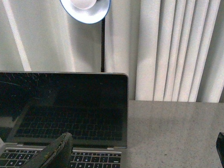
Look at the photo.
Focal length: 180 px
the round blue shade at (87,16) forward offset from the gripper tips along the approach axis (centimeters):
36
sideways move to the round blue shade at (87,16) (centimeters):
10 left
